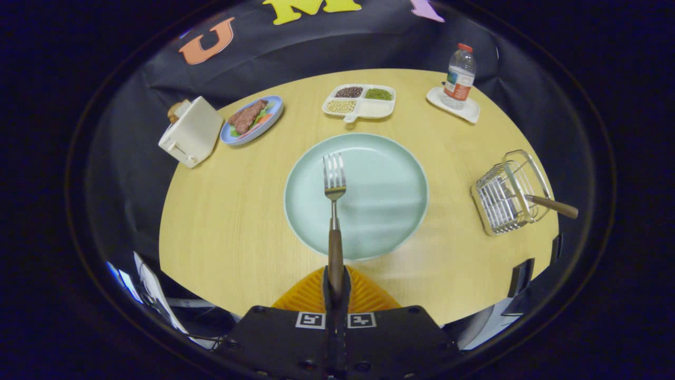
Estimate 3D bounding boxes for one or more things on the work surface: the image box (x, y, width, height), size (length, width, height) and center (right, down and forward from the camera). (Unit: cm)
- light green plate: [284, 133, 145, 127], [21.3, 20.4, 2.1], [2.5, -0.2, 24.2] cm

